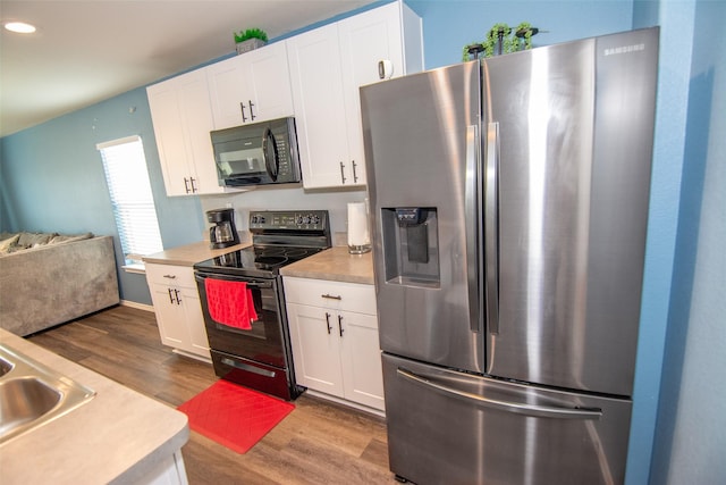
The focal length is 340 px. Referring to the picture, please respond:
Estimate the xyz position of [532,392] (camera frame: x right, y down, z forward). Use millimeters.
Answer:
(627, 553, 1270)

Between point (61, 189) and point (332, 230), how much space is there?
4.77 meters

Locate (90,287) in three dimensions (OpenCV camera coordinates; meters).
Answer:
(-3.48, 0.58, 4.39)

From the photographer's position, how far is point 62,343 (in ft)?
12.2

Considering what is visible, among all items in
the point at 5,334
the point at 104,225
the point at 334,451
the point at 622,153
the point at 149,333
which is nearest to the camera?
the point at 622,153

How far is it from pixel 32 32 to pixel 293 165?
5.99ft

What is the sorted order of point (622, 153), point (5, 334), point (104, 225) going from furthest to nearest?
point (104, 225) > point (5, 334) > point (622, 153)

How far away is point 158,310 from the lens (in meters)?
3.09

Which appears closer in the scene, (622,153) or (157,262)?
(622,153)

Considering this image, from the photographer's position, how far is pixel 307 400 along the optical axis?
2.37 meters

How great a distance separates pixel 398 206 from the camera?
4.56 feet

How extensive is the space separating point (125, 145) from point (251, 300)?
3087 millimetres

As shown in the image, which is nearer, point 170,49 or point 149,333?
point 170,49

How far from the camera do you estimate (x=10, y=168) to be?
18.3 feet

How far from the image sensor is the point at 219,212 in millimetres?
3113

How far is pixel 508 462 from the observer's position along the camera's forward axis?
136 cm

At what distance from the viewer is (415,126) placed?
1.28m

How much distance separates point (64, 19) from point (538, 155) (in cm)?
276

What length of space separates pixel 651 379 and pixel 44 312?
18.2 feet

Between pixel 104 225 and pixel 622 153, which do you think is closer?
pixel 622 153

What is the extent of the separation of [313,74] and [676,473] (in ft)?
8.15

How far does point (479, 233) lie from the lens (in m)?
1.23

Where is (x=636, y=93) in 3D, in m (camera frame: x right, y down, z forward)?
(0.78, -0.42, 0.98)
